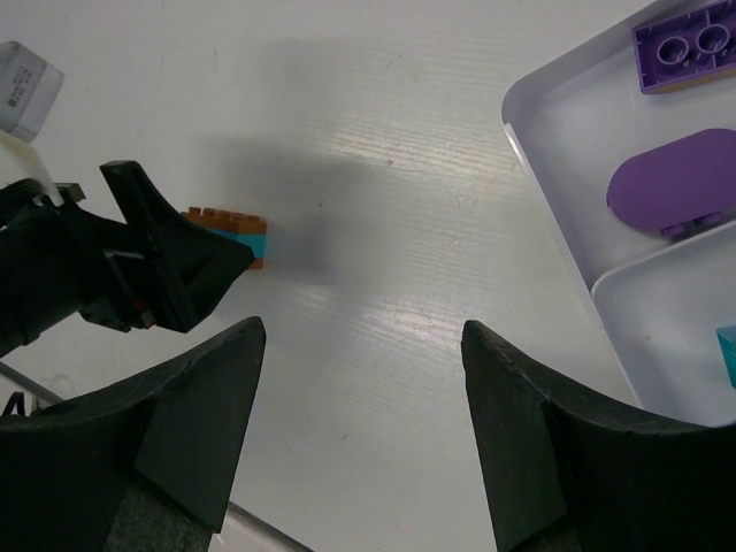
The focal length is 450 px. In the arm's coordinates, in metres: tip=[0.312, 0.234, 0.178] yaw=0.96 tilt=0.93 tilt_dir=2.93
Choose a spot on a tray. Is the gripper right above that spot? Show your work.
Tray: at (542, 196)
Spot straight below the gripper: (484, 292)
Error right in the image ≈ 0.040 m
Error up in the image ≈ 0.054 m
Image right, in the arm's axes = (cos(yaw), sin(yaw)) = (cos(0.96), sin(0.96)) = (0.574, 0.819)
Image up, in the arm's axes = (-sin(yaw), cos(yaw)) = (-0.819, 0.574)
Move = error right × image right + error up × image up = 0.040 × (0.574, 0.819) + 0.054 × (-0.819, 0.574) = (-0.021, 0.064) m
New position = tip + move = (0.312, 0.234) + (-0.021, 0.064) = (0.291, 0.298) m
Length of the move = √((-0.021)² + 0.064²) = 0.067 m
Lined up (within 0.02 m)? 0.067 ≥ 0.02, so no
